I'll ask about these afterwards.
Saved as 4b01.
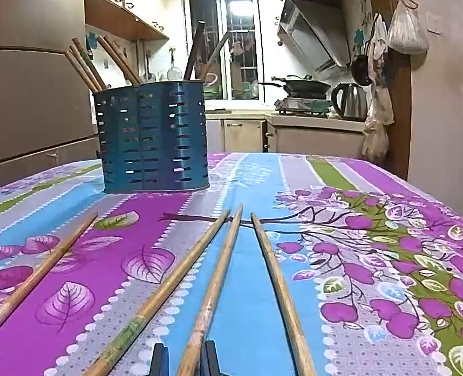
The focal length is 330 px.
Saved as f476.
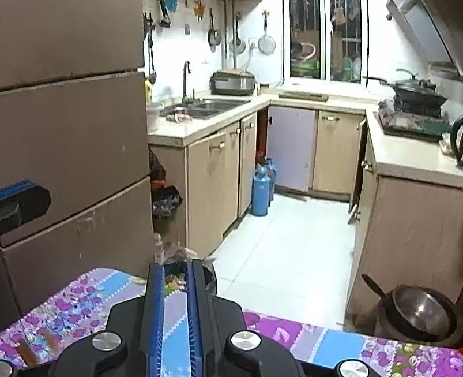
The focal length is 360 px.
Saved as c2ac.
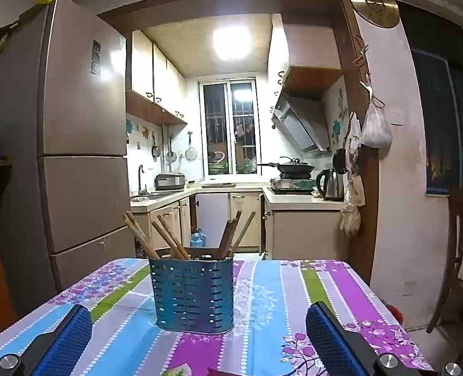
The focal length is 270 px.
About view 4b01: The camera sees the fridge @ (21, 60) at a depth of 2.7 feet.
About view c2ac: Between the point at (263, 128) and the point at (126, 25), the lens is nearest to the point at (126, 25).
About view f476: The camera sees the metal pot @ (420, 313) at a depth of 4.0 feet.
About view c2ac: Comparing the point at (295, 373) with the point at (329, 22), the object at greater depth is the point at (329, 22).
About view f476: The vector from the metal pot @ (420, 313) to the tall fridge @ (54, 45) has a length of 5.0 feet.
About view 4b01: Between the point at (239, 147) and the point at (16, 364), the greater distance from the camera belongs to the point at (239, 147).
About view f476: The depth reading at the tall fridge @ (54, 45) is 2.3 feet.
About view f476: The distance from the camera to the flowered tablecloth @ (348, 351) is 1.7 feet.
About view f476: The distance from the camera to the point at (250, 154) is 8.0 feet.
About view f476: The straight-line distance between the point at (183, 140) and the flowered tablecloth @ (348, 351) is 3.8 feet.
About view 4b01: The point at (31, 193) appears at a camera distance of 1.5 feet.
